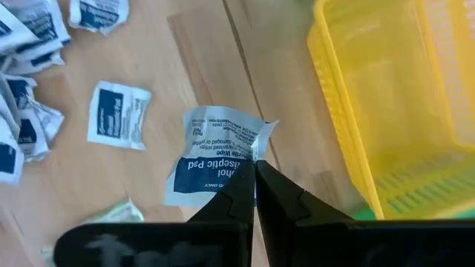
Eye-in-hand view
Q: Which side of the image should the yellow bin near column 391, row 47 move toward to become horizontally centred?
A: left
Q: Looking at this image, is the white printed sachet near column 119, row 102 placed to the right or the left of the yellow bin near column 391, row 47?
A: left
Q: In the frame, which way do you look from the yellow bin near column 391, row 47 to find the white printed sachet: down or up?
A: down
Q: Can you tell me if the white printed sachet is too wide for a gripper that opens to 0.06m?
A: nope
